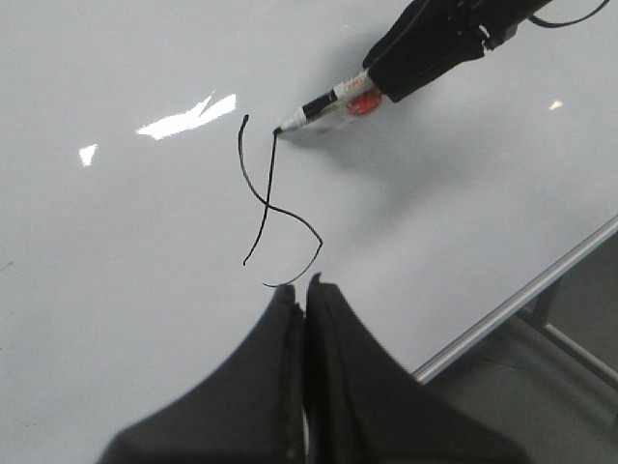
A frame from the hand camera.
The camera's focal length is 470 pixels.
Pixel (x=362, y=436) appears at a camera distance of 2.3 in.
Pixel (x=102, y=449) lies at roughly 13.0 in from the camera.
The depth of pixel (x=13, y=29) is 11.6 in.
From the viewpoint of this photo, pixel (x=531, y=295) is 20.0 in away.
From where the picture was taken, pixel (x=316, y=273) is about 15.7 in away.
The image puts pixel (x=301, y=358) at a depth of 3.7 in.
The real-world distance between pixel (x=362, y=436) and pixel (x=180, y=362) is approximately 12.7 in.
